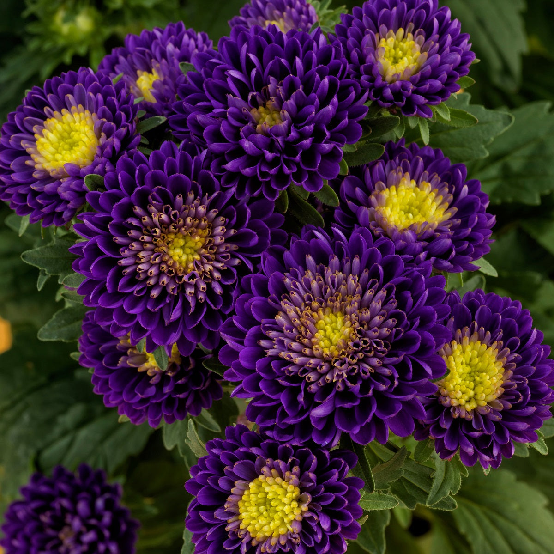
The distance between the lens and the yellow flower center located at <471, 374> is 0.27 m.
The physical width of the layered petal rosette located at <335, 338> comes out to 0.07 m.
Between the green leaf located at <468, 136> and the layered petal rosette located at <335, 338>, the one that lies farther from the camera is the green leaf.
